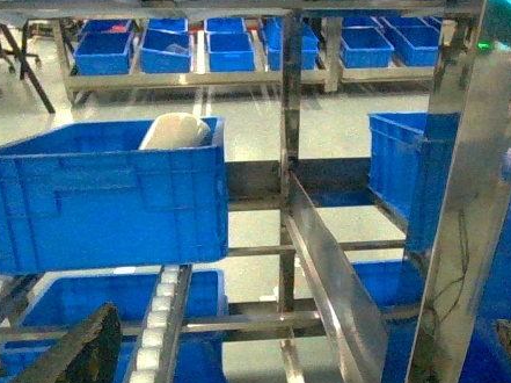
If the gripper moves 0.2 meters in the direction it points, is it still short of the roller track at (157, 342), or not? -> yes
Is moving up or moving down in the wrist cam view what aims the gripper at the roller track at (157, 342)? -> The gripper should go down.
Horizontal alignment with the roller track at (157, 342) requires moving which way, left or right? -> Pretty sure it's left.
